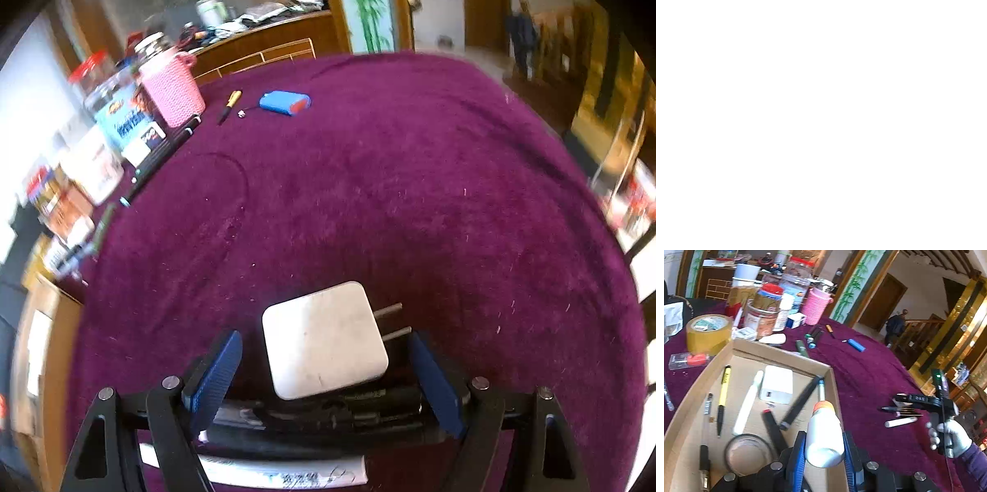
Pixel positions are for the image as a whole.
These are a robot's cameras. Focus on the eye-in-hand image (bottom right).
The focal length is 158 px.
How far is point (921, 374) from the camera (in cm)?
210.6
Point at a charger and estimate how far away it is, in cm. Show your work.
Location: (776, 384)
Edges: (762, 381), (793, 388)
Size in the image = √((793 - 762)² + (388 - 381)²) = 32 px
Actual size ≈ 4.8 cm
Depth = focal length · actual size / size in the image = 158 · 4.8 / 32 = 23.7 cm
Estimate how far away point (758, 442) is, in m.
0.184
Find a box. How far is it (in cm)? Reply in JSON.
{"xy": [833, 385], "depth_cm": 27.8}
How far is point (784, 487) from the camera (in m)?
0.064
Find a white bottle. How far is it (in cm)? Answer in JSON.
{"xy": [824, 436], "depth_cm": 10.2}
